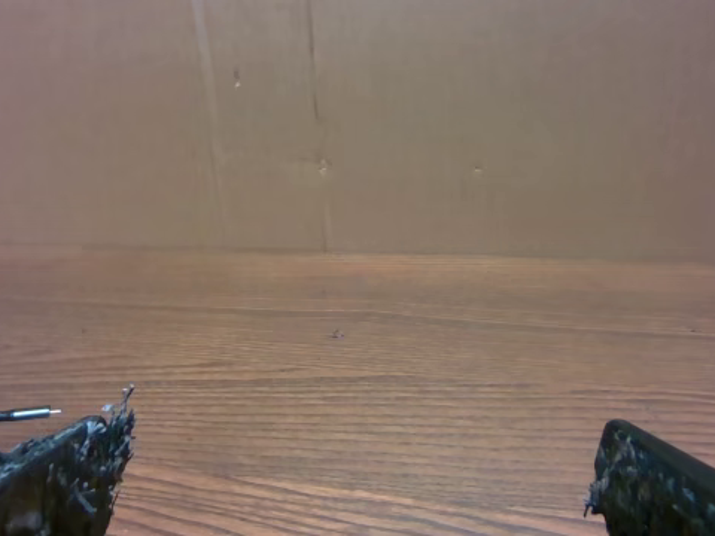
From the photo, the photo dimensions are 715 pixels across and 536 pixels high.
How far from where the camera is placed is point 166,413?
1.258ft

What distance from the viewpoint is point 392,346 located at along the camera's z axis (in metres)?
0.447

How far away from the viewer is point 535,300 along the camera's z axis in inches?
19.95

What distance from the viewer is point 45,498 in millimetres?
73

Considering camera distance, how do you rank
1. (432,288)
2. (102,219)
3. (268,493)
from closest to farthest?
(268,493), (432,288), (102,219)

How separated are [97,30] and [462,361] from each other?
585 mm

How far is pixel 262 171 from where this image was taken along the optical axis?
625 mm

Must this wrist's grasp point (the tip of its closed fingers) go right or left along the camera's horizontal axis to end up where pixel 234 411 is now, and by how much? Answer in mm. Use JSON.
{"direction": "left", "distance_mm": 97}

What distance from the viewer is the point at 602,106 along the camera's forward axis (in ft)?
1.702

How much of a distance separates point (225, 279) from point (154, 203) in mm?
175

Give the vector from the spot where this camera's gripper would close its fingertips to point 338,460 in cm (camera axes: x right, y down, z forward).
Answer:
(-1.4, 9.6, 23.2)

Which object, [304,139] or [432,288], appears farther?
[304,139]

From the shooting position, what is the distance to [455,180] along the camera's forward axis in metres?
0.582

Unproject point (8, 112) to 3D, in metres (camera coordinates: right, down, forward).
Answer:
(-0.481, -0.215, 0.665)

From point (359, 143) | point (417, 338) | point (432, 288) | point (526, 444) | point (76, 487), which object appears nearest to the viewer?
point (76, 487)

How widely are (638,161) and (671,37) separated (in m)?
0.126

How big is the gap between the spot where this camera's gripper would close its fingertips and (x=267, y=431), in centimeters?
28.5

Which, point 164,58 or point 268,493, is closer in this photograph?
point 268,493

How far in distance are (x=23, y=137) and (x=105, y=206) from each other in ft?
0.470

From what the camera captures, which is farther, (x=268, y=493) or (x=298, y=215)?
(x=298, y=215)

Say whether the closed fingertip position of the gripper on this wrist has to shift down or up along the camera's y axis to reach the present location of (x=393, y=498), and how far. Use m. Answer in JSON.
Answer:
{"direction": "down", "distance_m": 0.108}

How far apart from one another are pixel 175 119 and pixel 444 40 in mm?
349

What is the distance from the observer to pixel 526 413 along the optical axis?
356 mm

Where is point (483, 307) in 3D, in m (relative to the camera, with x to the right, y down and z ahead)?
(0.130, 0.041, 0.498)

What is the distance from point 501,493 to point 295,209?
43.9 cm

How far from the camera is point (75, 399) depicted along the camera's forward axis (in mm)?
405

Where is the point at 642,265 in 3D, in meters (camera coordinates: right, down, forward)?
(0.335, -0.003, 0.559)
